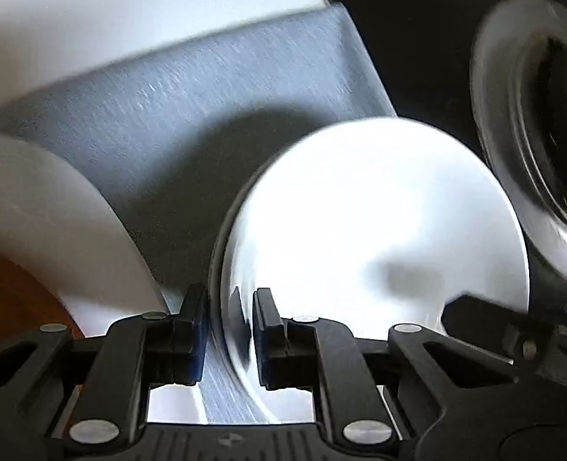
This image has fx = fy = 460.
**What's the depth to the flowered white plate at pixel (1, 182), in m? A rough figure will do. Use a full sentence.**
From where the picture was taken, the flowered white plate at pixel (1, 182) is about 0.16 m away.

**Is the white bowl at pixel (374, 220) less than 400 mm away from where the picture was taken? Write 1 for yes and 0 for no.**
1

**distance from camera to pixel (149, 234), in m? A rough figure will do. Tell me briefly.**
The depth of pixel (149, 234) is 0.19 m.

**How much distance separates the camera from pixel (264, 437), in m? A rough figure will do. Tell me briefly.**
Pixel (264, 437) lies at roughly 0.06 m from the camera.

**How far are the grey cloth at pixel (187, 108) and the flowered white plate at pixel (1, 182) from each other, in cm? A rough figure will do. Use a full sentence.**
Measured point to point, the grey cloth at pixel (187, 108) and the flowered white plate at pixel (1, 182) are 9 cm apart.

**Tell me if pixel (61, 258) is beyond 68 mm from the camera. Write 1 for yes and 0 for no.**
1

